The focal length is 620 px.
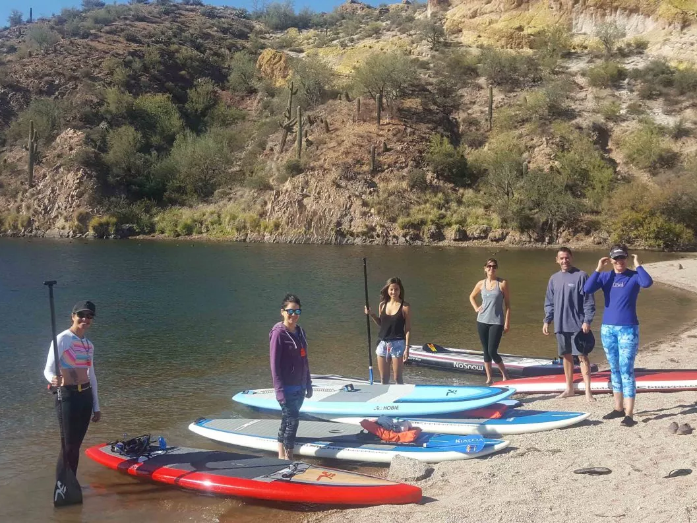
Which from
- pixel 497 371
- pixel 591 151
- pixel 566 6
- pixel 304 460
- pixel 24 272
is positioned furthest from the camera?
pixel 566 6

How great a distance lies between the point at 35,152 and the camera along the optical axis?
167ft

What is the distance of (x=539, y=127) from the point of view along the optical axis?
163 feet

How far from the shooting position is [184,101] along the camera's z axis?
66474mm

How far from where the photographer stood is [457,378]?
11.0 metres

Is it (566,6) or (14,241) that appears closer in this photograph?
(14,241)

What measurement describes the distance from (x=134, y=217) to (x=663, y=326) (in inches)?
1581

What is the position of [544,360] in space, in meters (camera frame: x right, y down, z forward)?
(3.37, 1.71, 10.92)

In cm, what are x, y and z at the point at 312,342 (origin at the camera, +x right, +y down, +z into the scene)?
(-81, 180, 1367)

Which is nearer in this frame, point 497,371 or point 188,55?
point 497,371

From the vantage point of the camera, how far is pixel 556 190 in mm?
41730

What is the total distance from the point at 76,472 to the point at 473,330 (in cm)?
1055

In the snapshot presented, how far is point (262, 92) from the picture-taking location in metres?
65.9

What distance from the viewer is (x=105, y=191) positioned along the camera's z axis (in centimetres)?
4849

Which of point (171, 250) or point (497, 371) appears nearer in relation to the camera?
point (497, 371)

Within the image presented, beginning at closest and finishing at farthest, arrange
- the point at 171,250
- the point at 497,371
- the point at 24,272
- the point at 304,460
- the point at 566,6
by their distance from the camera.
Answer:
the point at 304,460 → the point at 497,371 → the point at 24,272 → the point at 171,250 → the point at 566,6

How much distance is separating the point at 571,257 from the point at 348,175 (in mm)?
38435

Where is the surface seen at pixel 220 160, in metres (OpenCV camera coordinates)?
(-10.84, -8.54, 51.69)

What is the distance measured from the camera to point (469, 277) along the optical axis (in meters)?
25.4

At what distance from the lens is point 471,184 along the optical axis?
46.8 meters

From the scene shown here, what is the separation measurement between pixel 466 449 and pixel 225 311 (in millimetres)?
11918

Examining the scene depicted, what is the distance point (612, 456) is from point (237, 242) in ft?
125

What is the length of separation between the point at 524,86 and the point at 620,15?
1559cm
